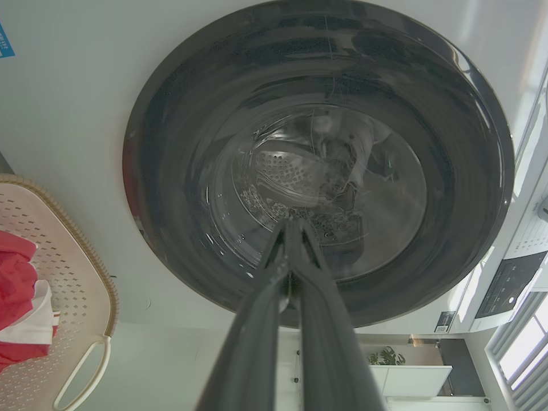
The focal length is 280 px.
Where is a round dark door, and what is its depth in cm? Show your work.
Position in the image: (178, 143)
Opposite edges: (125, 134), (512, 183)
Span in the image = √((512 − 125)² + (183 − 134)²) = 390 px
Actual span ≈ 43.8 cm
Distance from the camera = focal length × actual span ÷ span in the image = 280 × 43.8 ÷ 390 = 31.4 cm
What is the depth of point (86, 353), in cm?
43.4
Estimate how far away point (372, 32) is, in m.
0.247
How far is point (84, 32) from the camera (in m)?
0.279
